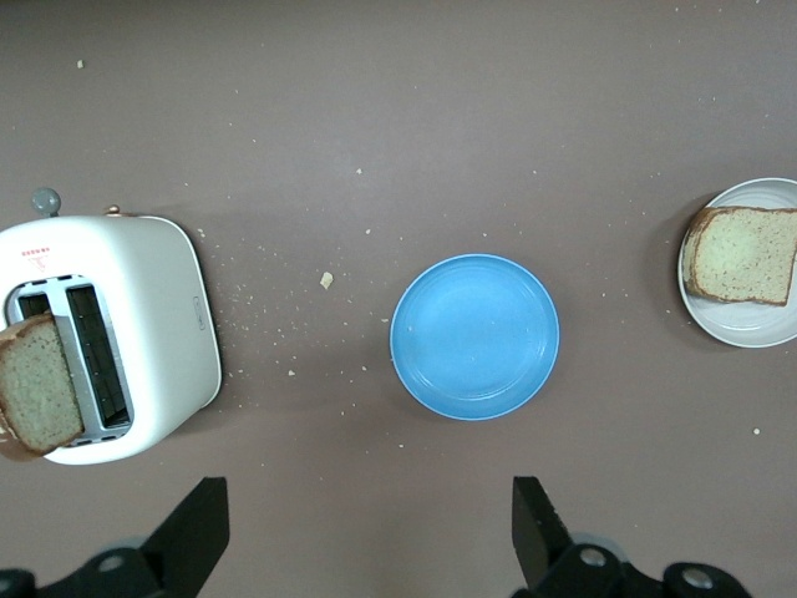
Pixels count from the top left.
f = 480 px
Give the pixel coordinates of the blue plate. Not visible? Then just say 'unknown'.
=> (473,338)
Locate a white toaster and estimate the distance from the camera (cm). Not visible? Then just say 'unknown'.
=> (143,324), 42.5cm
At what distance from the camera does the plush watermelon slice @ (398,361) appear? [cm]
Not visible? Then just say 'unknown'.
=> unknown
